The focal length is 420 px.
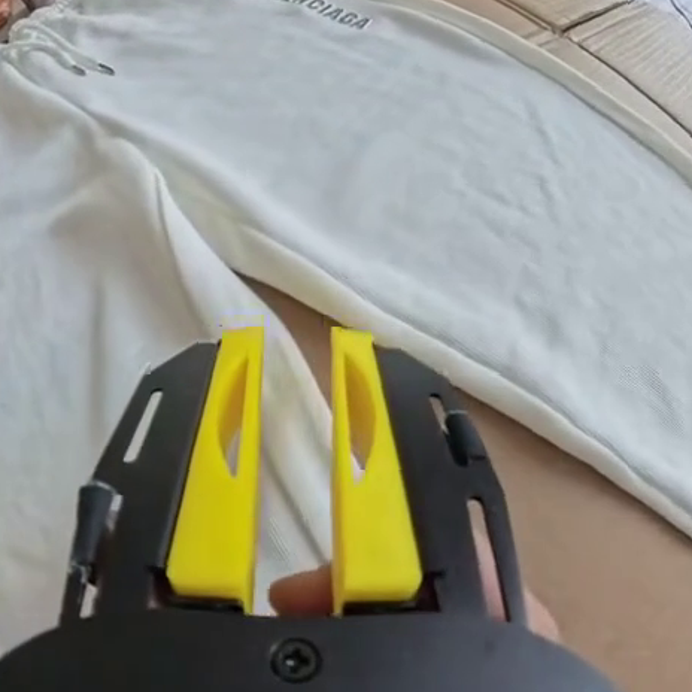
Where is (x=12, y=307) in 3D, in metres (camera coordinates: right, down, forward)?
(-0.263, -0.029, 0.265)

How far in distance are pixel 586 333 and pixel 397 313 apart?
0.440 feet

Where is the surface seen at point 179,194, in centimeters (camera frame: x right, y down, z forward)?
(-11.5, -10.7, 26.7)

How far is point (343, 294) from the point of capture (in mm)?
254

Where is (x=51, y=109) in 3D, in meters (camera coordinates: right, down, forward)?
(-0.286, -0.235, 0.307)

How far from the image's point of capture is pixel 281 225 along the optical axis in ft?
0.856

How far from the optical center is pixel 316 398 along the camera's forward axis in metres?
0.245

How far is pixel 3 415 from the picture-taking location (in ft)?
0.801

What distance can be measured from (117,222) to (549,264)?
0.312 m

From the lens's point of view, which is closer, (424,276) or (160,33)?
(424,276)

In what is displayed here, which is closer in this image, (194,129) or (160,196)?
(160,196)

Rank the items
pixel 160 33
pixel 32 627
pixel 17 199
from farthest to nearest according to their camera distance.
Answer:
pixel 160 33
pixel 17 199
pixel 32 627

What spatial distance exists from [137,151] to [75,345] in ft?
0.496

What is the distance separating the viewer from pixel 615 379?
0.830 ft

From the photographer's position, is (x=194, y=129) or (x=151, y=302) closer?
(x=151, y=302)

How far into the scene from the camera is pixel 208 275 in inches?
9.86

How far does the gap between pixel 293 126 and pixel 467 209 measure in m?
0.157

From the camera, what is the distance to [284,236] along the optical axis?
0.844ft

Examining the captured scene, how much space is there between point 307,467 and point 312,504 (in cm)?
2.1

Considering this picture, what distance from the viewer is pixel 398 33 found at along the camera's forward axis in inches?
14.24

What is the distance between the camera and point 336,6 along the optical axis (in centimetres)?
37.8

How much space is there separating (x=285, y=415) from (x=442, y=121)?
26.7 centimetres

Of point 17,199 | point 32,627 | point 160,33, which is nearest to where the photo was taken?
point 32,627
